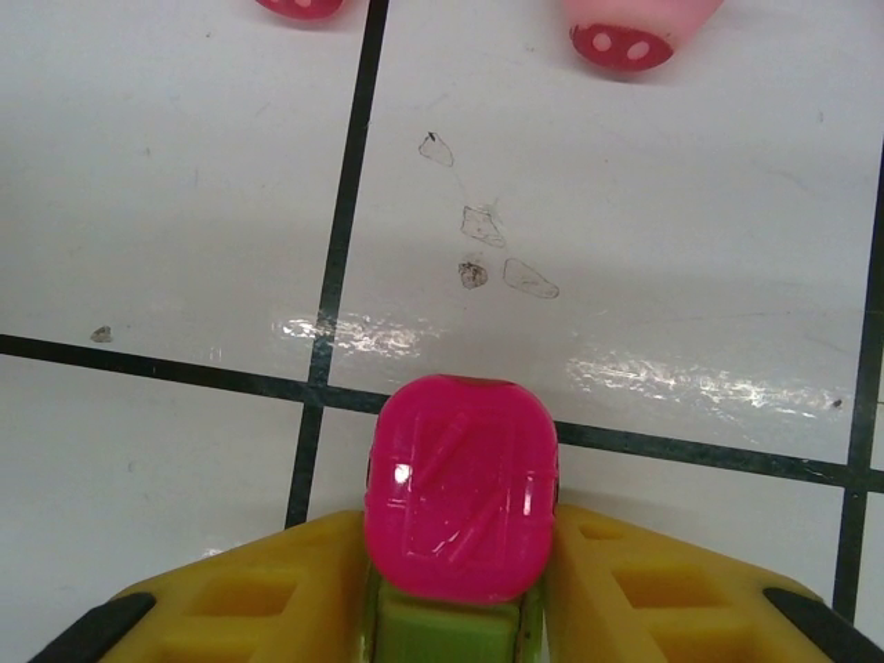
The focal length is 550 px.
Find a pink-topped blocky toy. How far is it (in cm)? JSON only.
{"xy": [464, 452], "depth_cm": 6.8}
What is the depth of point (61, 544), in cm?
10.7
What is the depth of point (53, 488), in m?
0.108
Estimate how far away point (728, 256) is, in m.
0.101
